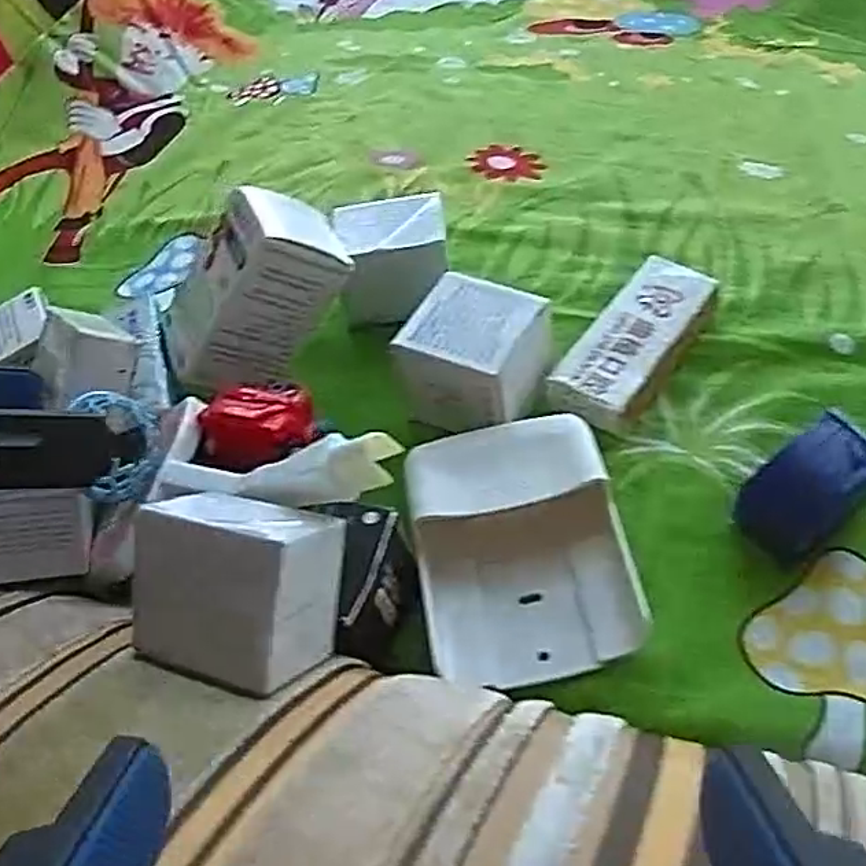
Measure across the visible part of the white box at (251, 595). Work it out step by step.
True span ≈ 5.3 cm
Opposite edges: (133, 583), (336, 605)
Apparent span = √((336 − 133)² + (605 − 583)²) = 204 px
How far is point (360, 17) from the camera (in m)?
0.531
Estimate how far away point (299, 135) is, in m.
0.437
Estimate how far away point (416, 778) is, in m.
0.175
